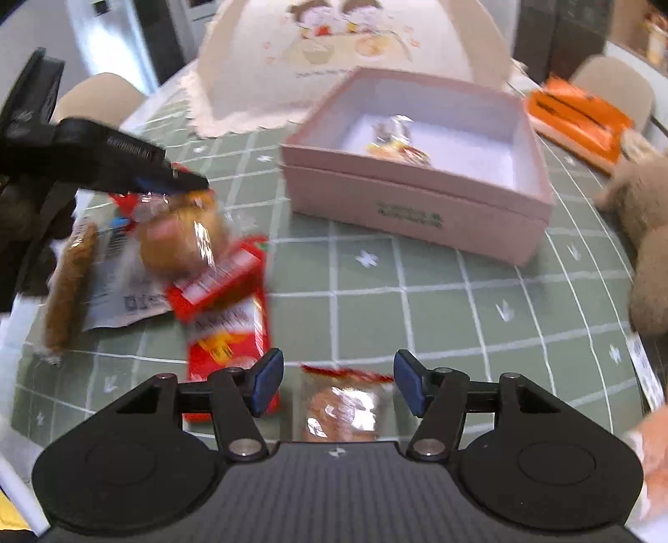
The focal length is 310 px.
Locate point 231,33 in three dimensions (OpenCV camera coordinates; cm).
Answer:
(-24.5, -57.2, 51.4)

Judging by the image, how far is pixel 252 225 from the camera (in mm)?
263

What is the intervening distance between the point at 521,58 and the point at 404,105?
188.6 cm

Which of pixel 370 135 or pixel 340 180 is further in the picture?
pixel 370 135

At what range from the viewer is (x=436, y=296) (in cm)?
21.2

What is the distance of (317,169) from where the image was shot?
0.212m

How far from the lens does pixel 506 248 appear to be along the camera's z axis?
211 millimetres

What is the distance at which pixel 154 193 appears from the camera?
0.694ft

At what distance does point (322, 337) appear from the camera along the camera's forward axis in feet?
0.660

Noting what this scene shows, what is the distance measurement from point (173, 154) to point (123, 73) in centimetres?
287.1

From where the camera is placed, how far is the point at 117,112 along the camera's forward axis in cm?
76.5

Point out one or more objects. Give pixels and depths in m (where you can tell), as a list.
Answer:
- small cracker pack [342, 407]: 0.163 m
- clear-wrapped bun [180, 238]
- long brown stick [69, 292]: 0.214 m
- cloth [459, 317]: 0.201 m
- white pack [125, 287]: 0.233 m

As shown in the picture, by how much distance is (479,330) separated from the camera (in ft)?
0.636

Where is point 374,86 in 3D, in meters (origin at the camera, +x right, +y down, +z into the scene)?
(0.044, -0.234, 0.318)

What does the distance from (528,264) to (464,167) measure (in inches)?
5.00

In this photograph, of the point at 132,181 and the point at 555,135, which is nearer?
the point at 132,181

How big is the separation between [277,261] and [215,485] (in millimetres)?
203

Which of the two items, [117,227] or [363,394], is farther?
[117,227]
